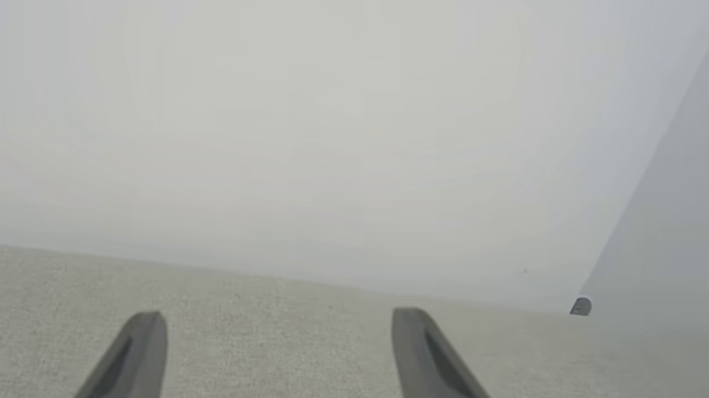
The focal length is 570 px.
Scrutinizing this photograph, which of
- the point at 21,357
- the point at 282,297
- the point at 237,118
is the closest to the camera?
the point at 21,357

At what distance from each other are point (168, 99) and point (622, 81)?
540 millimetres

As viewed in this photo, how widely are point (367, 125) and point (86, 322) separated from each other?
0.406m

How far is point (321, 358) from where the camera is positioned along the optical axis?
40.4cm

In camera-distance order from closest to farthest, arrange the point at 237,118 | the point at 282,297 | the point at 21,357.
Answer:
the point at 21,357, the point at 282,297, the point at 237,118

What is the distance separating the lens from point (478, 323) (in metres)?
0.518

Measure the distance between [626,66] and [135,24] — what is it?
568mm

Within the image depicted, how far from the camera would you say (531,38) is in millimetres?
681

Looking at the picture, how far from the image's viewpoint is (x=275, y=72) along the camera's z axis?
63.5cm

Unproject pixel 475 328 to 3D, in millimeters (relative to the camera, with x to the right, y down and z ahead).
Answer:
(104, 114, 508)

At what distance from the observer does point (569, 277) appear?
0.848 m

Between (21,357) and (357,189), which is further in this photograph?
(357,189)

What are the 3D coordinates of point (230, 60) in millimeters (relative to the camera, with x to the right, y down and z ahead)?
(-137, -151, 619)

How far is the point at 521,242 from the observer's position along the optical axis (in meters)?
0.804

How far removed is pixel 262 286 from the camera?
0.491 m

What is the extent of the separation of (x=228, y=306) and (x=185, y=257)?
28.2 cm

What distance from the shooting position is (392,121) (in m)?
0.691

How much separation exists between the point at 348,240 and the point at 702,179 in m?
0.513

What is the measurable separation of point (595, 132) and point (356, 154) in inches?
11.96

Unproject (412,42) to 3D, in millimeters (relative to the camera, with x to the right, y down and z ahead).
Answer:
(62, -173, 654)

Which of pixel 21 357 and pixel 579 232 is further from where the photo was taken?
pixel 579 232

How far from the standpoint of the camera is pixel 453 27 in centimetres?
65.7
